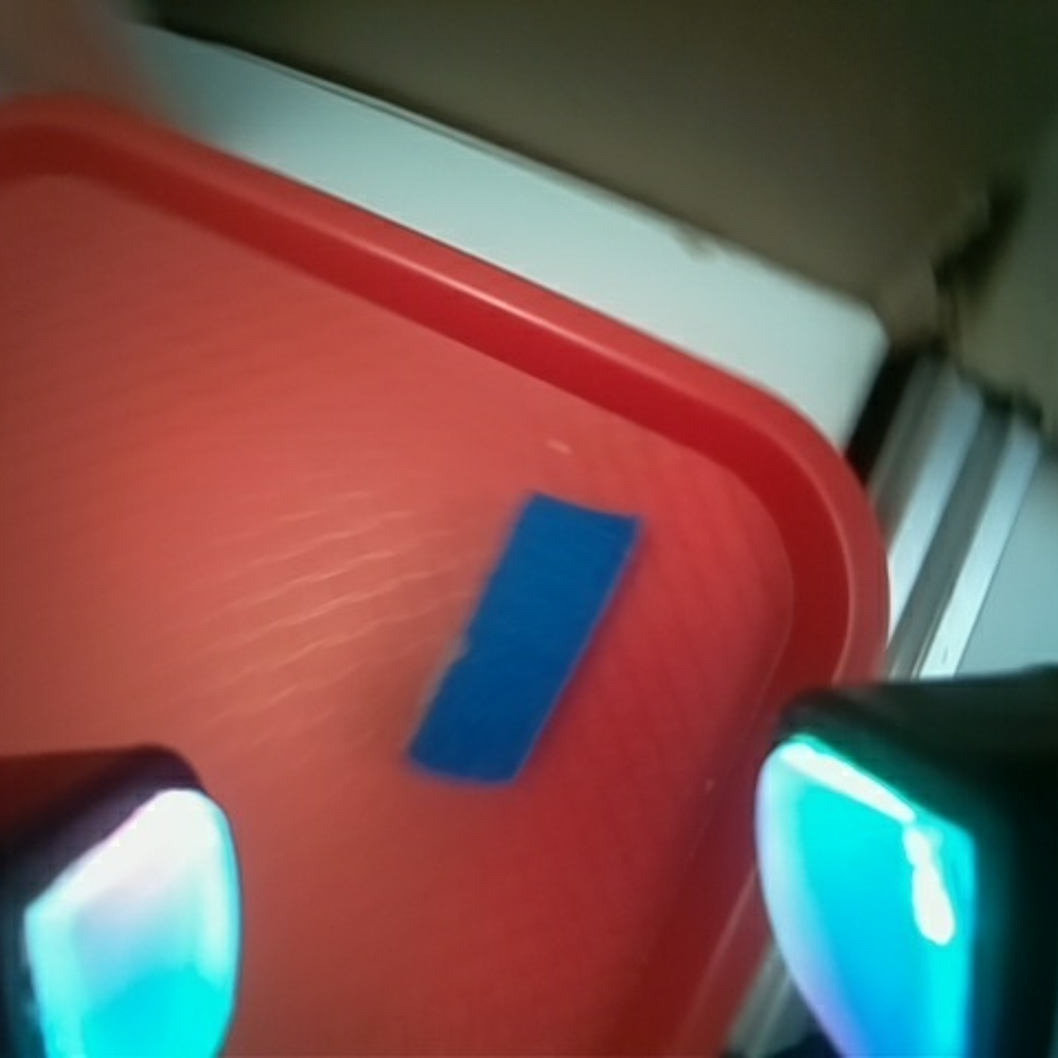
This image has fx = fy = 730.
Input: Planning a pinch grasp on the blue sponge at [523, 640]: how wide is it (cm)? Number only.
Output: 2.7
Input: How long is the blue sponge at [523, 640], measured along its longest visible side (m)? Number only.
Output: 0.070
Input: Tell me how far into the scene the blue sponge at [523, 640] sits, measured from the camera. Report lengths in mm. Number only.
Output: 173
